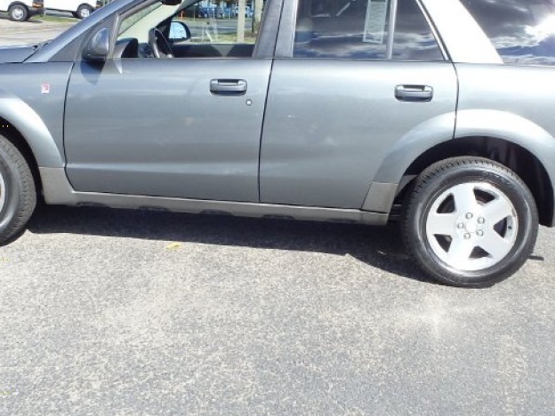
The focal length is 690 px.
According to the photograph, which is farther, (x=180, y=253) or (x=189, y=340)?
(x=180, y=253)

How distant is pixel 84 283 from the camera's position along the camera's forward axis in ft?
12.4

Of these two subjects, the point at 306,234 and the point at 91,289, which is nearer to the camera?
the point at 91,289

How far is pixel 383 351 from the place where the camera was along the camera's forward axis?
322cm

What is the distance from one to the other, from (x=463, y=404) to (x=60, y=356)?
67.4 inches

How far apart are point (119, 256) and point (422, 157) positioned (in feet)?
6.21

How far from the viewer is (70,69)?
400 cm

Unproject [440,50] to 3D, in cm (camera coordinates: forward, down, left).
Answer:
(382, -88, -91)

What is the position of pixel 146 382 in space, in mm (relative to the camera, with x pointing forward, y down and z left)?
(2893, 713, 538)

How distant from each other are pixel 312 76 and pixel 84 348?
185cm

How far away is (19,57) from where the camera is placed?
415 cm

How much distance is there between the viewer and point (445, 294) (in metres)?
3.89

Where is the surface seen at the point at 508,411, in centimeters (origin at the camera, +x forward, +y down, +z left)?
(282, 81, -92)

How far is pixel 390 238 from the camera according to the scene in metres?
4.78

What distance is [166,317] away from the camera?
3444 millimetres

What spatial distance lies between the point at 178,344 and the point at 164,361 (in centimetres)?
16

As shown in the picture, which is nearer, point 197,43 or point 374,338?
point 374,338

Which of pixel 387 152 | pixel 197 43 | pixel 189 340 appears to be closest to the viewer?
pixel 189 340

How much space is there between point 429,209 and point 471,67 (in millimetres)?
822

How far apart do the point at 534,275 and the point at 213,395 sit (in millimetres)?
2335

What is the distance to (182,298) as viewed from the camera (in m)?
3.66

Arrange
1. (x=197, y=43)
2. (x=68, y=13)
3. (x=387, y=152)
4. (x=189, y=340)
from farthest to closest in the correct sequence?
1. (x=68, y=13)
2. (x=197, y=43)
3. (x=387, y=152)
4. (x=189, y=340)

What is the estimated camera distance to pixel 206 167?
13.0 ft
